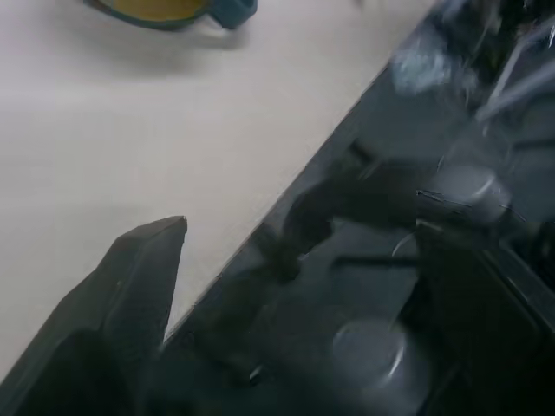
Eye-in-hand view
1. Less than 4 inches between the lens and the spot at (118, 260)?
yes
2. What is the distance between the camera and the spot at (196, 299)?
about 5.4 inches
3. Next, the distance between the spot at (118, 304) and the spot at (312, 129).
about 6.2 inches
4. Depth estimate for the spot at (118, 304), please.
about 2.4 inches
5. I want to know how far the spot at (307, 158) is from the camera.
about 7.4 inches
